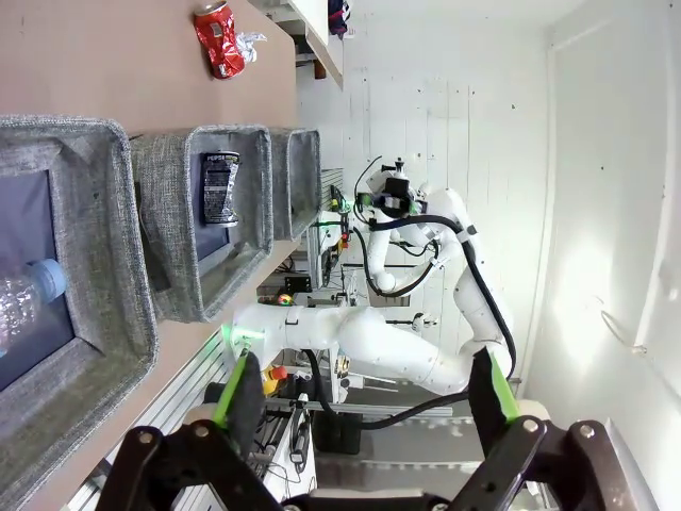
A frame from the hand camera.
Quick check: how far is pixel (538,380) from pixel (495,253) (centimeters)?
134.9 cm

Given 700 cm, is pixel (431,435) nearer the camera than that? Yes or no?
yes

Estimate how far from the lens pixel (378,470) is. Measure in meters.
2.948 m

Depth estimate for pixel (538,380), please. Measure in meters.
3.333 m

